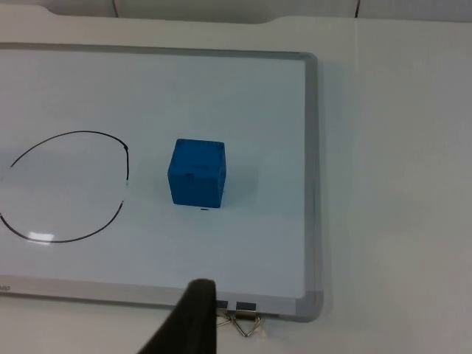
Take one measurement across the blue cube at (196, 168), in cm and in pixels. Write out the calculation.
Real span ≈ 6.7 cm
Edge pixels: (194, 206), (199, 140)
Span in the image = √((199 − 194)² + (206 − 140)²) = 66 px
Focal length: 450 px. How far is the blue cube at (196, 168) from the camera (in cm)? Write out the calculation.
Distance from the camera = focal length × real span ÷ span in the image = 450 × 6.7 ÷ 66 = 45.7 cm
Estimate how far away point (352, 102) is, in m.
0.569
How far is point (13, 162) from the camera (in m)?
0.517
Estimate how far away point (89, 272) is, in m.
0.422
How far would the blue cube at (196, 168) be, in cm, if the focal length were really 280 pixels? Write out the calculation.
Distance from the camera = focal length × real span ÷ span in the image = 280 × 6.7 ÷ 66 = 28.4 cm
